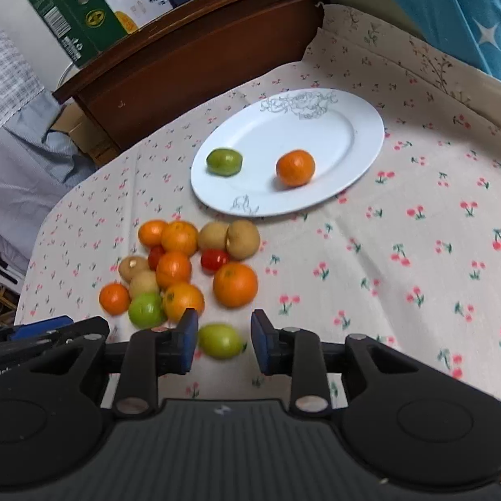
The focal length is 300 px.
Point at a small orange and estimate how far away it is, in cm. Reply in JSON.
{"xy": [294, 168], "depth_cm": 23.6}
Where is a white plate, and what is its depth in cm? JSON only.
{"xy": [287, 133], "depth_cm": 30.8}
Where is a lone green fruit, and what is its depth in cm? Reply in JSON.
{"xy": [220, 340], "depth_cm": 18.2}
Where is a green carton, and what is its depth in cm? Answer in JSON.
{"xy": [79, 14], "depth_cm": 32.9}
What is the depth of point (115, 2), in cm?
34.2
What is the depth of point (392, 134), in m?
0.243
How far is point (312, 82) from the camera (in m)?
0.364
